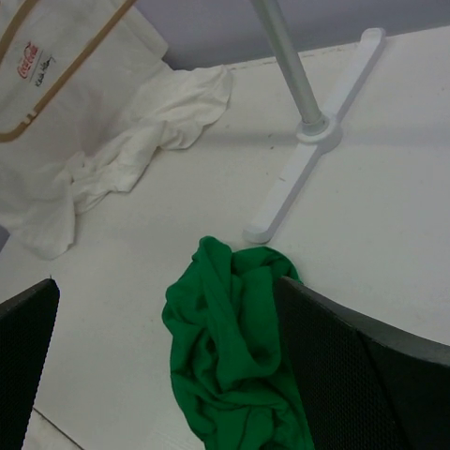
### Can you tell me the distance from the gripper's fingers to the green cloth located at (232, 380)?
9.7 inches

